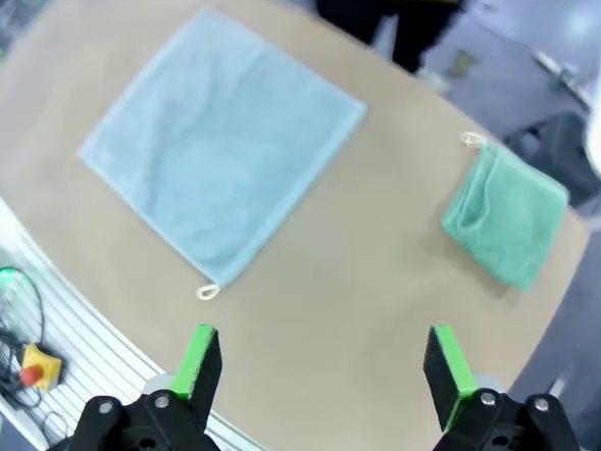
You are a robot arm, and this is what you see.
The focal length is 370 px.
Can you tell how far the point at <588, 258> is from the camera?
approximately 139.4 cm
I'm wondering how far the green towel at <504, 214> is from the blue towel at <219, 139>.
approximately 44.0 cm
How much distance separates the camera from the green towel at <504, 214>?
approximately 49.3 cm
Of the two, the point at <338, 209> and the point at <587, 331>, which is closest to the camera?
the point at <338, 209>
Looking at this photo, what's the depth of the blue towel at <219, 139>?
approximately 53.9 cm
